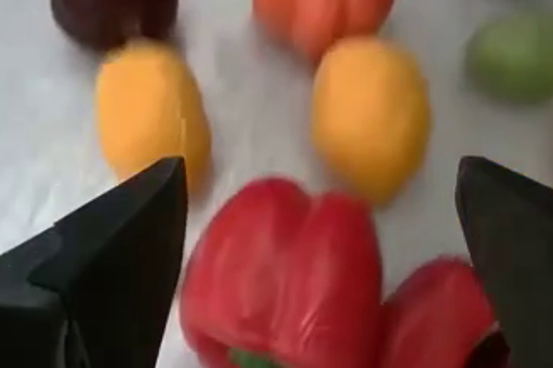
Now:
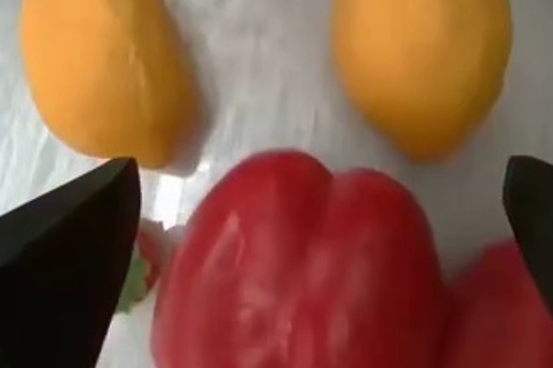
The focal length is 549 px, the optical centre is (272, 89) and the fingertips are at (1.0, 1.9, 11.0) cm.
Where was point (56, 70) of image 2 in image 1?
[120, 119]
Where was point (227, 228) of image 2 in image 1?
[236, 230]
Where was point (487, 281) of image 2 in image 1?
[418, 291]
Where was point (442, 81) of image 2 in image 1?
[385, 144]
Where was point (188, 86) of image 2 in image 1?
[207, 147]
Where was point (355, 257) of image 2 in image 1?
[330, 252]
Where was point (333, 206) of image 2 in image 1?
[313, 217]
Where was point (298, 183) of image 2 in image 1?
[288, 198]
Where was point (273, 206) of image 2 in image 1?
[270, 212]
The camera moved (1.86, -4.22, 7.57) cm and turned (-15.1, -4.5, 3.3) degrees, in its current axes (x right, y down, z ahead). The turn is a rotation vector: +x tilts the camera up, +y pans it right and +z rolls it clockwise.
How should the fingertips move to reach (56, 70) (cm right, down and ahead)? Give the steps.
In image 1: (120, 119)
Lens distortion: small
With the camera's turn undone = (120, 119) rotated by (15.1, 4.5, -3.3) degrees = (161, -19)
Disparity in x = 161 - 56 = 105 px
Pixels from centre = 161 - 272 = -111 px
Depth = (focal length · move right - pixels from centre · move ahead) / disparity = (549 · 1.86 - (-111) · 7.57) / 105 = (1021.14 - (-840.27)) / 105 = 1861.41 / 105 = 17.7 cm
Right of the camera = (x - centre x) · depth / focal length = (56 - 272) · 17.7 / 549 = -7.0 cm
Down from the camera = (y - centre y) · depth / focal length = (70 - 89) · 17.7 / 549 = -0.6 cm
Offset = (right, down, depth) - fingertips = (-7.0, -0.6, 17.7) - (1.0, 1.9, 11.0) = (-8.0, -2.5, 6.7) cm
Would closing now pinch that exact spot? no
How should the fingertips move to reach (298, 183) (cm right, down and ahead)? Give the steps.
In image 1: (288, 198)
Lens distortion: small
With the camera's turn undone = (288, 198) rotated by (15.1, 4.5, -3.3) degrees = (333, 50)
Disparity in y = 50 - 183 = -133 px
Pixels from centre = 50 - 89 = -39 px
Depth = (focal length · move down - pixels from centre · move ahead) / disparity = (549 · (-4.22) - (-39) · 7.57) / (-133) = (-2316.78 - (-295.23)) / (-133) = -2021.55 / (-133) = 15.2 cm
Right of the camera = (x - centre x) · depth / focal length = (298 - 272) · 15.2 / 549 = 0.7 cm
Down from the camera = (y - centre y) · depth / focal length = (183 - 89) · 15.2 / 549 = 2.6 cm
Offset = (right, down, depth) - fingertips = (0.7, 2.6, 15.2) - (1.0, 1.9, 11.0) = (-0.3, 0.7, 4.2) cm
Would closing now pinch that exact spot? no
